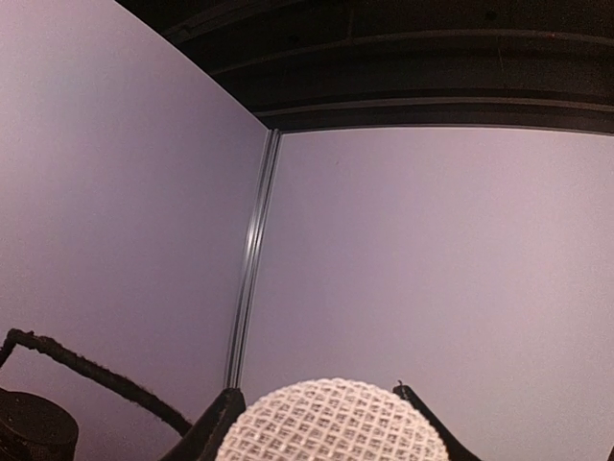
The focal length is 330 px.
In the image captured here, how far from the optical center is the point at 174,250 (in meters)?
0.59

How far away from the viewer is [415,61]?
7.322 feet

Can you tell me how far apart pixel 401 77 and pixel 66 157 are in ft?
7.90

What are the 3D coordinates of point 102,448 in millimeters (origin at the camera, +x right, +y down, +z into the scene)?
(-383, 403, 413)

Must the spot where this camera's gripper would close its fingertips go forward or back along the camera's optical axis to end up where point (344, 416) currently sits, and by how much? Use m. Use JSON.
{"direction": "back", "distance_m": 0.026}

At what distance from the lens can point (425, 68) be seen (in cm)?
218.7

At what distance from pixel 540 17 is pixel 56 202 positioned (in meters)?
2.93

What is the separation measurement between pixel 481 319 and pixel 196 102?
71.8 centimetres

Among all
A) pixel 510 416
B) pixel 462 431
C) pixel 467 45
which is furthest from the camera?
pixel 467 45

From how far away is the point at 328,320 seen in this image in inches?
27.36

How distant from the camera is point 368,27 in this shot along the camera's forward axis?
2149 millimetres

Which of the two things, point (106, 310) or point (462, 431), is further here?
point (462, 431)

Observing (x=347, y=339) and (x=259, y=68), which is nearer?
(x=347, y=339)

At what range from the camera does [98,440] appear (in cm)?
41.1

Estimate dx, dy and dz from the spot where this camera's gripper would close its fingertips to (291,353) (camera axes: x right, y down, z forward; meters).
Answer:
(-0.049, 0.235, 0.622)

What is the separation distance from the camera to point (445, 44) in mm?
2094

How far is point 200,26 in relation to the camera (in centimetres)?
221.0

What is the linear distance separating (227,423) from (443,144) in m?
0.71

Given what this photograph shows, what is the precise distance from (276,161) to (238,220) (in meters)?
0.19

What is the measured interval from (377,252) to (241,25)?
8.457ft

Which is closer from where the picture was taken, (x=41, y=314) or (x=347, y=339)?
(x=41, y=314)

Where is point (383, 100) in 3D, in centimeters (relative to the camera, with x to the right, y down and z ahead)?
(53.3, -95.1, 225.7)

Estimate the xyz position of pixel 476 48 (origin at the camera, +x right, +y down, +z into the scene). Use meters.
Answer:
(1.267, -1.382, 2.019)

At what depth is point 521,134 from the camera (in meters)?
0.59

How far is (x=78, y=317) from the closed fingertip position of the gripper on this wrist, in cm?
49.5

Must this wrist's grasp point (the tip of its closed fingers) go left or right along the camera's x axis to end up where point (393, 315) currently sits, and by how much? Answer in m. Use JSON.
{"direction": "right", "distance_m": 0.166}

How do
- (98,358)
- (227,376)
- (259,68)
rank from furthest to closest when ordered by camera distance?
(259,68) → (227,376) → (98,358)
